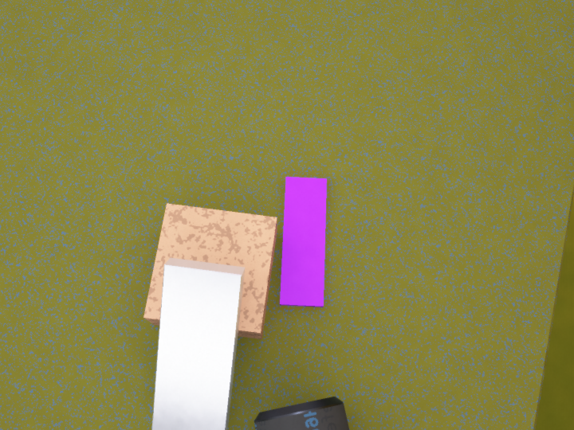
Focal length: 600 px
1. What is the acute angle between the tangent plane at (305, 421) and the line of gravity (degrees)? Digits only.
86
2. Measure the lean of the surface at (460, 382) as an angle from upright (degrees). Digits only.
90
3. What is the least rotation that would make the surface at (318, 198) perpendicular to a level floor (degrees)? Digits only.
90
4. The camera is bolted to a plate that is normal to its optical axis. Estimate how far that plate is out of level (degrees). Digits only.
18
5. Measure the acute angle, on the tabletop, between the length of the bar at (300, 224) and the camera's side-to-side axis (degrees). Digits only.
87
